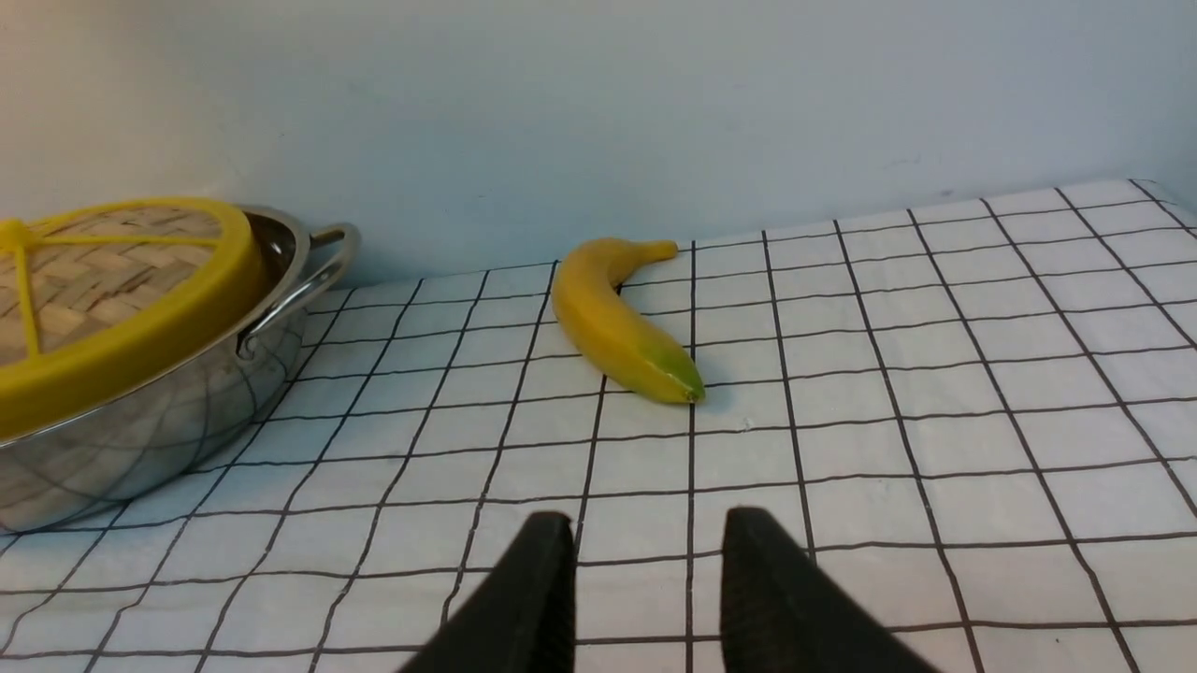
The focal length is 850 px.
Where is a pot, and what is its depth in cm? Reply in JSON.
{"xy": [85, 464], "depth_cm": 38.5}
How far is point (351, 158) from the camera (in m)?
0.538
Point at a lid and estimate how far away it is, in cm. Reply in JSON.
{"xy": [131, 277], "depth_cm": 43.0}
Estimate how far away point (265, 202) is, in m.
0.559
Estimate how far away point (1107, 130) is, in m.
0.518
